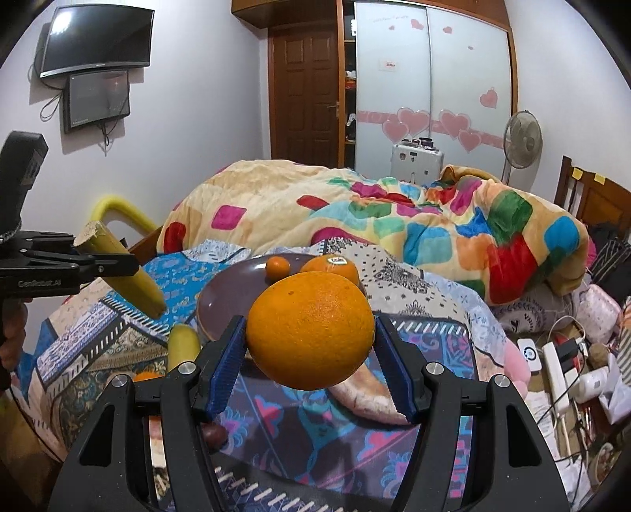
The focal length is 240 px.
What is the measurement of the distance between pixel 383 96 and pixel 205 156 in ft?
4.90

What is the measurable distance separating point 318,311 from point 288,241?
1.369 feet

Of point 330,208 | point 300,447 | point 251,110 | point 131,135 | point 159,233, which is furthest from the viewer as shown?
point 251,110

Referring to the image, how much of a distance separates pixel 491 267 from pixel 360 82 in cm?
183.8

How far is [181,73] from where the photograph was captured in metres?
1.15

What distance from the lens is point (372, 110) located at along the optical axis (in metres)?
1.64

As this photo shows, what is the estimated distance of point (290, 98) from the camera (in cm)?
222.3

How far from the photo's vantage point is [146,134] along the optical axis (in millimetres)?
1076

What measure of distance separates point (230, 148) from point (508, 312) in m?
2.29

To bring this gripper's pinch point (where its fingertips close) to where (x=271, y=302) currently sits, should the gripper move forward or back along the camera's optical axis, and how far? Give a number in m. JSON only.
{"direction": "back", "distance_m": 0.028}

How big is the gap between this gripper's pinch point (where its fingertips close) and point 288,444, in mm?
101

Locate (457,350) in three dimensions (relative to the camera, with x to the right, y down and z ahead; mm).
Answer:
(154, 92, 206)

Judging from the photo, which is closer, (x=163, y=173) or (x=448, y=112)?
(x=163, y=173)

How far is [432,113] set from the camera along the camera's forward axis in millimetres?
1481

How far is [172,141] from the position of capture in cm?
130.6

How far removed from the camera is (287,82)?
6.976ft

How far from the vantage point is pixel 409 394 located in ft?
0.21

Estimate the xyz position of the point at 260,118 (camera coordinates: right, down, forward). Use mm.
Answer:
(-547, -1615, 2391)

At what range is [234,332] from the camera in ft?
0.32

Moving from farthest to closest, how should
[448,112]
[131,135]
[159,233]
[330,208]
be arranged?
[448,112] → [131,135] → [159,233] → [330,208]

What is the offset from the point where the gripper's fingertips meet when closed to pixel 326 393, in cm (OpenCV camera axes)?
(1.4, 7.5, 5.4)

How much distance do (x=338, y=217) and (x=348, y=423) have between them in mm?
433

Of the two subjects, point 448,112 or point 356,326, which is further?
point 448,112

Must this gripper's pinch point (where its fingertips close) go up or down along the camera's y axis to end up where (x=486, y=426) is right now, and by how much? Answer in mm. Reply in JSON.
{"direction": "down", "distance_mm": 16}

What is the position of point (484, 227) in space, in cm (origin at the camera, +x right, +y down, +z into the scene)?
(46.4, -8.9, 51.9)

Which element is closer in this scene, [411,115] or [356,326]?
[356,326]

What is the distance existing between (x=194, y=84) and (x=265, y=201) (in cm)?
151.8
